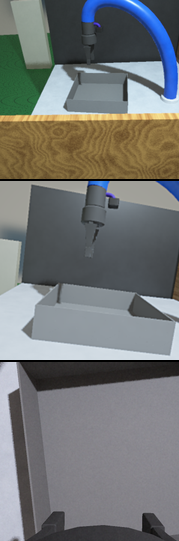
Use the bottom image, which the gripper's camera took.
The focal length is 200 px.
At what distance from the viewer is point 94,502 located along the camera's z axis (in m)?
0.355

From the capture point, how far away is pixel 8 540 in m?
0.367

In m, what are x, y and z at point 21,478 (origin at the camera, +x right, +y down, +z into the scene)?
(-0.120, 0.048, 0.367)

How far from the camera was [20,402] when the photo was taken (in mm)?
370

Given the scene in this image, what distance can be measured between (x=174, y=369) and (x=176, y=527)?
28.4 centimetres

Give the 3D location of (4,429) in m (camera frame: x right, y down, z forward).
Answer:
(-0.151, -0.038, 0.371)

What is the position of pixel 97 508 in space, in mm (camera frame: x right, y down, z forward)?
(14, 100, 354)

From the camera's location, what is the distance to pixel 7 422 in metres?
0.371

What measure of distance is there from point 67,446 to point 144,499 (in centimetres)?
16.6

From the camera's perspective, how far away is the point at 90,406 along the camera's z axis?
0.358m

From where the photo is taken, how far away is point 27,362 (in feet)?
0.993

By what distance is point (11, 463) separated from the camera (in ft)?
1.211

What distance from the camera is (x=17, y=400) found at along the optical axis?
0.370 metres

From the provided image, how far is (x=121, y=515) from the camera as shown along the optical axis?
351 mm
